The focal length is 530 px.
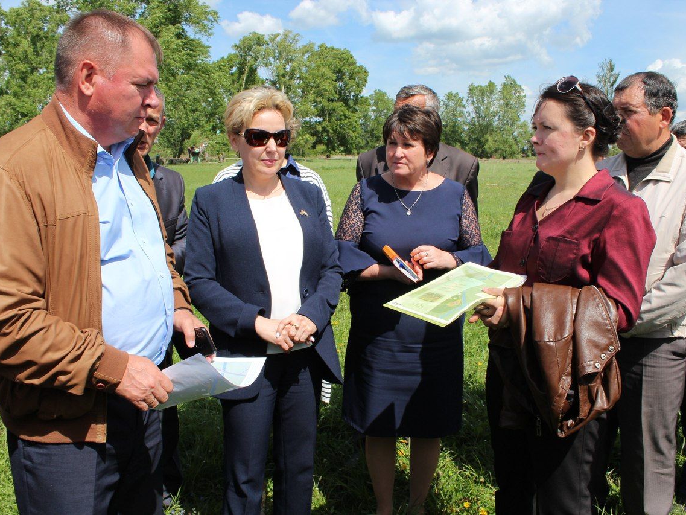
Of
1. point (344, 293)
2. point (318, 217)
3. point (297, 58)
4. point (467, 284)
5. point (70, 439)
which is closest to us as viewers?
point (70, 439)

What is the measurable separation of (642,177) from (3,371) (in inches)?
128

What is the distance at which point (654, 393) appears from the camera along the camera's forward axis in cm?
279

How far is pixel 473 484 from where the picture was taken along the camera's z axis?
3614 millimetres

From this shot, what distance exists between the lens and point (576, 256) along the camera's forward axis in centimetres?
228

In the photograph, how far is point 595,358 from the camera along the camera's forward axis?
203 centimetres

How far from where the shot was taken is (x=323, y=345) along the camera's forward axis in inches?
110

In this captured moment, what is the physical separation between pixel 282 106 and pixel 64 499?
2.06 metres

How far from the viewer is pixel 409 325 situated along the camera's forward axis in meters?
3.04

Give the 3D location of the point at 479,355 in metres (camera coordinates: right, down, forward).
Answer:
(1.38, 0.99, 5.37)

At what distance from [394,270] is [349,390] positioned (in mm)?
796

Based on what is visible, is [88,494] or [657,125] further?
[657,125]

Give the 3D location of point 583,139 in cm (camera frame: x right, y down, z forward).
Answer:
(109, -53, 239)

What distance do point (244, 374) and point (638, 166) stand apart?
2.56 m

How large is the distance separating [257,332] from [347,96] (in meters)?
72.1

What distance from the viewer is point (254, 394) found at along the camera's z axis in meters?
2.58

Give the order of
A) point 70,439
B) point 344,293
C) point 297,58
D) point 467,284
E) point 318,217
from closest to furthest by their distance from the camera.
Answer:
point 70,439 → point 467,284 → point 318,217 → point 344,293 → point 297,58

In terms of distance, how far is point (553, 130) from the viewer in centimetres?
240

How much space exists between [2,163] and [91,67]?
458 millimetres

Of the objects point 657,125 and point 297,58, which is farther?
point 297,58

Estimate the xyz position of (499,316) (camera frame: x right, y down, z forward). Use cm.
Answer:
(67, 25, 227)

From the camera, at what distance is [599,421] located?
2272 millimetres
